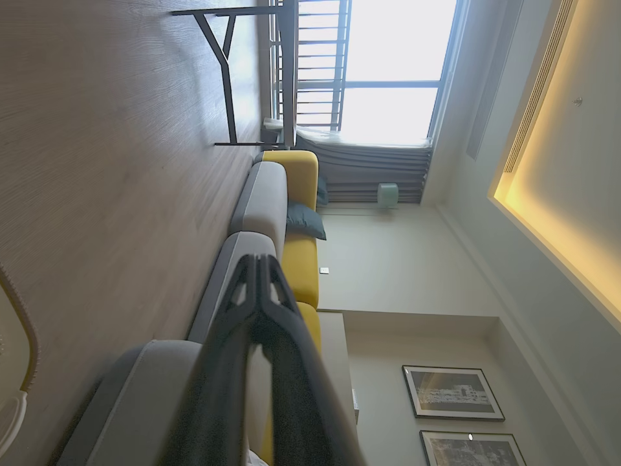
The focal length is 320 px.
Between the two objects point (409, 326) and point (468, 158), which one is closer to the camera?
point (409, 326)

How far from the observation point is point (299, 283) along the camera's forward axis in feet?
7.192

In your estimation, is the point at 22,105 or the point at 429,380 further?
the point at 429,380

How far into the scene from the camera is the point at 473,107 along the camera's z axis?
3.201 meters

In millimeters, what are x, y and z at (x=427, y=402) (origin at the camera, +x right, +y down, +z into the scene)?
(757, 1104, 2180)

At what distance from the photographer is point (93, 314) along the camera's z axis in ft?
2.286

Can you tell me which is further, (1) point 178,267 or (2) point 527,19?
(2) point 527,19

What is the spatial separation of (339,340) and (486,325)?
1.210 metres

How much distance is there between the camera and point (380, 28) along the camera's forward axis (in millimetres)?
3002

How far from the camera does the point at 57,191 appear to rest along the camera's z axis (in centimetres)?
57.1

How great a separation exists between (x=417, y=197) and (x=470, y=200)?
58.7 centimetres

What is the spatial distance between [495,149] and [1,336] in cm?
338.2

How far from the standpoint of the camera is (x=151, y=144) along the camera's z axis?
0.949m

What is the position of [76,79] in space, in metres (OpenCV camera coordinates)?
(-0.509, -0.335, 0.604)

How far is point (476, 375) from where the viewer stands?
2390 mm

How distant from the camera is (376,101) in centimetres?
337.2

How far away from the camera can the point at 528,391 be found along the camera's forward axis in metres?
2.218

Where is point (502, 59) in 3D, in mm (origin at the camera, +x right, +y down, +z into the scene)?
(1657, -1513, 2855)

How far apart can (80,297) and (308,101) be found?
123.26 inches

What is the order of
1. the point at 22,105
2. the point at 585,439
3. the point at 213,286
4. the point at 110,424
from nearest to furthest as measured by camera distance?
the point at 22,105
the point at 110,424
the point at 213,286
the point at 585,439

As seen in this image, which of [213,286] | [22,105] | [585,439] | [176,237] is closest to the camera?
[22,105]

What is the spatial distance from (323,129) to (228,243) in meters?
2.187

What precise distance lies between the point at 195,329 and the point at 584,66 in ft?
9.052
